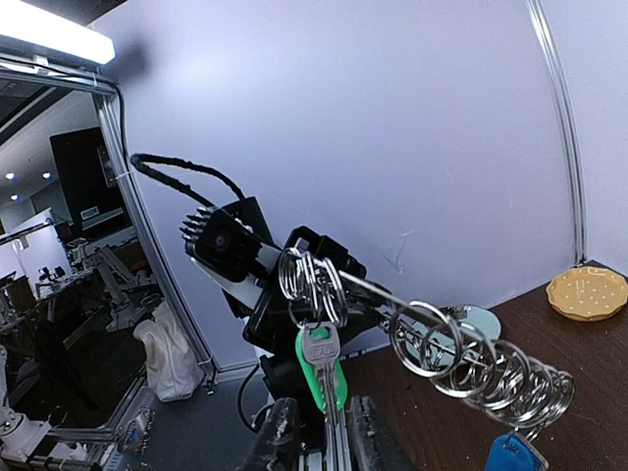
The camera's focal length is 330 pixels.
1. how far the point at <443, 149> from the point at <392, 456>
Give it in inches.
27.0 in
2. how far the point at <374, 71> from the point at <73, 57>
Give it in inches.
22.4 in
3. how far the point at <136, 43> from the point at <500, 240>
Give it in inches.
37.1 in
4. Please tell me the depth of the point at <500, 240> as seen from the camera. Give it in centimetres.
70.9 cm
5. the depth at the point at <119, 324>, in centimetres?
114.6 cm
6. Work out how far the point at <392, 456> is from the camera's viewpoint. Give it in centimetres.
6.0 cm
